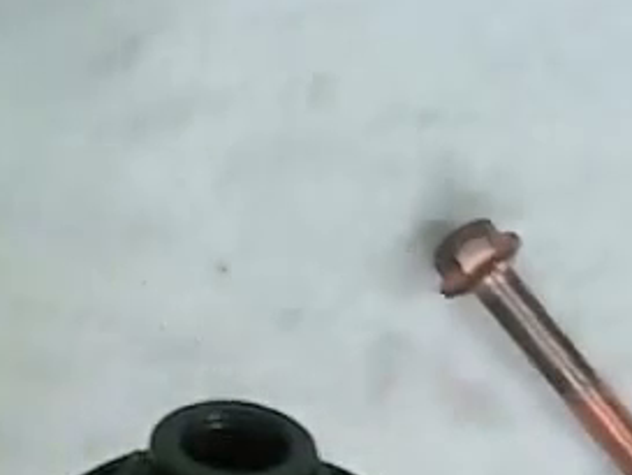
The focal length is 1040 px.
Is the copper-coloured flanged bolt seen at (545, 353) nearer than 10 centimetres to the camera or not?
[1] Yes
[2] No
2
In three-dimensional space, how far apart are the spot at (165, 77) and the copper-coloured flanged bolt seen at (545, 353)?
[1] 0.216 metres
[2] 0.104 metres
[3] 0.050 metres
2
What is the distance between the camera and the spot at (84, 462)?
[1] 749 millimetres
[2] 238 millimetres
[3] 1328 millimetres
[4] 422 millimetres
2
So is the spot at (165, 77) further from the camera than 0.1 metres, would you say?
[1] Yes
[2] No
1
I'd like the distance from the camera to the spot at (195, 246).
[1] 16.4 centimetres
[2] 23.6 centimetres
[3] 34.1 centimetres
2
